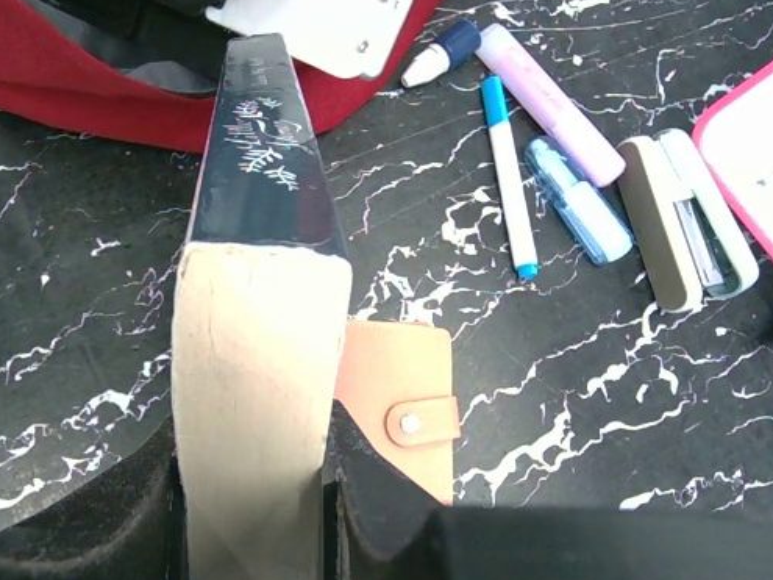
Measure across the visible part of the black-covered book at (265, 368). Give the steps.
Actual size ~ 2.1 cm
Edges: (173, 361), (335, 374)
Size in pixels = sqrt((335 - 173)**2 + (374 - 361)**2) = 163 px
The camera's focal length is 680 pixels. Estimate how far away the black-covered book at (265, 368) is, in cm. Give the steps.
Depth = focal length * actual size / size in pixels = 680 * 2.1 / 163 = 8.8 cm
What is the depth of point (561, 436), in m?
0.377
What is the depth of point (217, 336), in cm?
8.8
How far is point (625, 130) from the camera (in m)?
0.420
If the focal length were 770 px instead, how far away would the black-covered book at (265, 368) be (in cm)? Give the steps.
Depth = focal length * actual size / size in pixels = 770 * 2.1 / 163 = 9.9 cm
